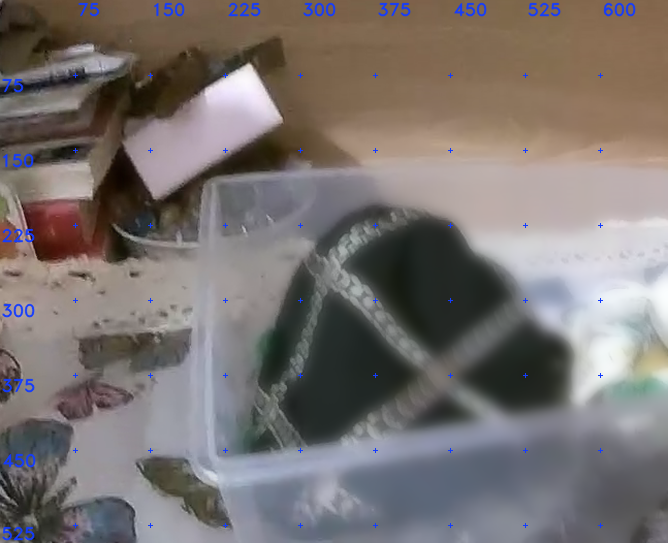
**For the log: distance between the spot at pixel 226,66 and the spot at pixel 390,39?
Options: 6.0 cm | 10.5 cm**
10.5 cm

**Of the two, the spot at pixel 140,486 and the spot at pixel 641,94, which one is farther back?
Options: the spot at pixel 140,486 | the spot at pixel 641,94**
the spot at pixel 641,94

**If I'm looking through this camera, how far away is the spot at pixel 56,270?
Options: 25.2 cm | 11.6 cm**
25.2 cm

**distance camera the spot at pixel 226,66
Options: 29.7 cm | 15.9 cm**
29.7 cm

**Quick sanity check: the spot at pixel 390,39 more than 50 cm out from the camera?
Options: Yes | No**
No

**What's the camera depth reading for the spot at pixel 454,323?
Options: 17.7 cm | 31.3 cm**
17.7 cm

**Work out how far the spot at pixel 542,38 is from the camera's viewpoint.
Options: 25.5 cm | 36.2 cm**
36.2 cm

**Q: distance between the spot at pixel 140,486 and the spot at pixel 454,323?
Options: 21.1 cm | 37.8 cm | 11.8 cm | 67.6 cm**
11.8 cm

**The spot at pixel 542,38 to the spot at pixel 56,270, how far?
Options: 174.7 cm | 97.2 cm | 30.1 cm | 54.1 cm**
30.1 cm

